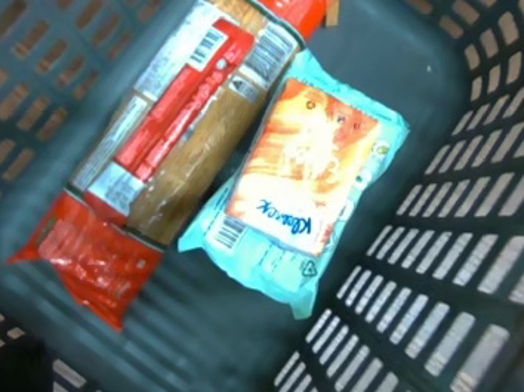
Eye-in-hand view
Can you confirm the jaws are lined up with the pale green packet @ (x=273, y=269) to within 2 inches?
no
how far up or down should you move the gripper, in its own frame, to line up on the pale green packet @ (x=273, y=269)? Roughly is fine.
down 3 inches
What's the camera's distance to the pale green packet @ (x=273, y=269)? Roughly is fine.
~10 inches
